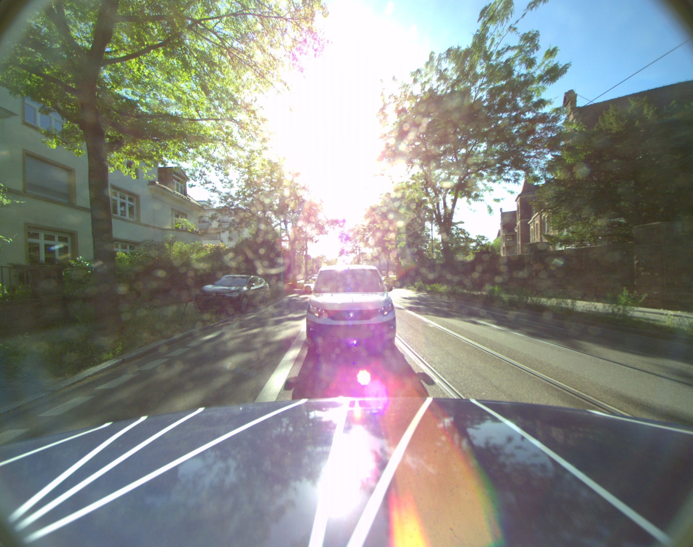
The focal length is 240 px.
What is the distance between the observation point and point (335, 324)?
424cm

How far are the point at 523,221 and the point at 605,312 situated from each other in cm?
6086

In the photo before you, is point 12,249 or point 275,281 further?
point 275,281

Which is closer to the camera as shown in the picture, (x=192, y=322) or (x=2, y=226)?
(x=192, y=322)

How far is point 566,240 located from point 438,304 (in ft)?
36.8

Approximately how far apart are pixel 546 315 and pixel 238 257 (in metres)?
27.2

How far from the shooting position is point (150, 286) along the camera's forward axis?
1126 cm

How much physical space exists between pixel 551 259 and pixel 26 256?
23.6 meters

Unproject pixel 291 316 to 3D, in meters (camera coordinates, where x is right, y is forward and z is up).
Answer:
(-2.28, 9.87, -1.63)

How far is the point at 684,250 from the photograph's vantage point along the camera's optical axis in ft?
23.7

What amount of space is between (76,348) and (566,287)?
658 inches

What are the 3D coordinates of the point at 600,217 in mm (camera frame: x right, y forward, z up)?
(14287, 13781, 3343)

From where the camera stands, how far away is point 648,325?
607 centimetres

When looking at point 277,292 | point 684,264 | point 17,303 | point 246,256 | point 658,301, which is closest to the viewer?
point 17,303

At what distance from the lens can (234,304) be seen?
9.66 meters

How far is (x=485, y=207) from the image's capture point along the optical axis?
17481mm

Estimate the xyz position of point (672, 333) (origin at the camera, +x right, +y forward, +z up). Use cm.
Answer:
(731, 548, -128)

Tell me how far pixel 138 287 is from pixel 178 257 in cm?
846

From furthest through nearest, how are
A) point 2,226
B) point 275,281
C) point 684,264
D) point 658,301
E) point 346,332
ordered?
point 275,281 > point 2,226 > point 658,301 > point 684,264 > point 346,332

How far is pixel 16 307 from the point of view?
6.23m

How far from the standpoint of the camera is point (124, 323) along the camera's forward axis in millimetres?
6143

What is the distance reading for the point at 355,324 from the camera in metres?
4.23

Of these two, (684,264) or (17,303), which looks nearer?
(17,303)
